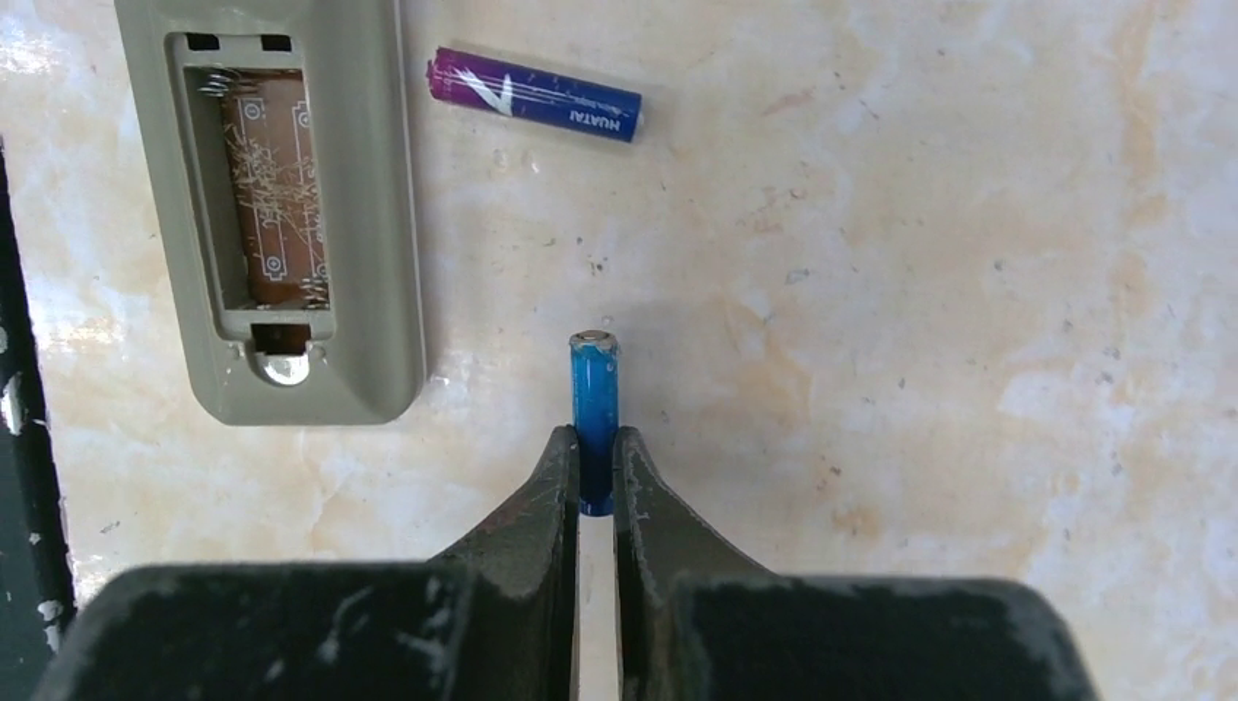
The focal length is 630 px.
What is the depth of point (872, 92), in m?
0.14
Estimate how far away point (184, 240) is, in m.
0.12
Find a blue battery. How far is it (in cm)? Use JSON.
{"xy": [594, 343], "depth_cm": 13.7}
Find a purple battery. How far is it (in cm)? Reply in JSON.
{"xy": [475, 81], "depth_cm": 12.6}
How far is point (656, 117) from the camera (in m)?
0.14
